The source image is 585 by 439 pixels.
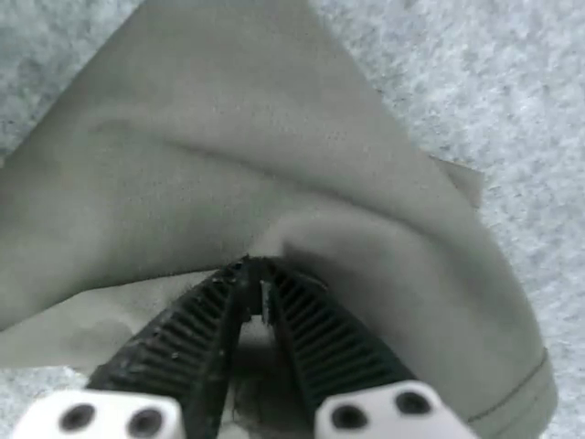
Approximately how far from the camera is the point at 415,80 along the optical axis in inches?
5.12

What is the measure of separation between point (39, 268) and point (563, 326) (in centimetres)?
20.4

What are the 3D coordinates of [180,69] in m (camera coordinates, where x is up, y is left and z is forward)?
(0.042, 0.031, 0.122)

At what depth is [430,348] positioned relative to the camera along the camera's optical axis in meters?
0.154

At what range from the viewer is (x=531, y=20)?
0.399ft

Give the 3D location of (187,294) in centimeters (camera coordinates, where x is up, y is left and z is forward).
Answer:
(-2.1, 2.7, 11.1)

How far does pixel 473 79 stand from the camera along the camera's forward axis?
129 millimetres

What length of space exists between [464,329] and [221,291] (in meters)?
0.094

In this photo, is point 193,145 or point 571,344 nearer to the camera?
point 193,145

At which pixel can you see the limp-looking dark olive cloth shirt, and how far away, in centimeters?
[228,137], 12.8 centimeters

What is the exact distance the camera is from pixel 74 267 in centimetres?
14.7

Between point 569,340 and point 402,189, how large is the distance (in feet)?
0.360

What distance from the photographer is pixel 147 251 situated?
14.8 centimetres

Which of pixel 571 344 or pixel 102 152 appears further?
pixel 571 344

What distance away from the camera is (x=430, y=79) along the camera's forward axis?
5.10 inches

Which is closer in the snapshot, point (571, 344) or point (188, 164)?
point (188, 164)

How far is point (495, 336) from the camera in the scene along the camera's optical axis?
156mm

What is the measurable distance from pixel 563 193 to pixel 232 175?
4.50 inches
